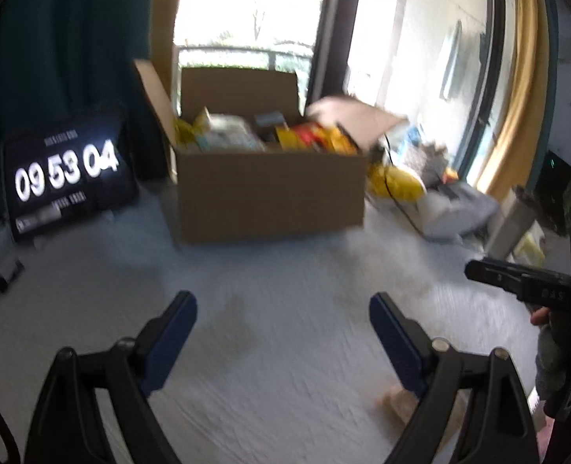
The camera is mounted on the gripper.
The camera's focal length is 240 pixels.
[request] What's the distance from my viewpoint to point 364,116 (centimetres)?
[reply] Approximately 39.6cm.
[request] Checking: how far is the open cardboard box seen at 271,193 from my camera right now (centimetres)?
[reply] Approximately 28.6cm.
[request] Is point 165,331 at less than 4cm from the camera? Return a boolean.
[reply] False
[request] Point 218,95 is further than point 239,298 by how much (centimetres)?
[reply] Approximately 16.4cm.
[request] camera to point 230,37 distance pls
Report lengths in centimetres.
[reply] Approximately 132.5cm.
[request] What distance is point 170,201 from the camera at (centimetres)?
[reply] Approximately 38.0cm.
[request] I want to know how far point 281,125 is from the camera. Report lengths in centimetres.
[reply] Approximately 41.8cm.
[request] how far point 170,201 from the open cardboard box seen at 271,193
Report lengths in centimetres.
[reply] Approximately 20.3cm.
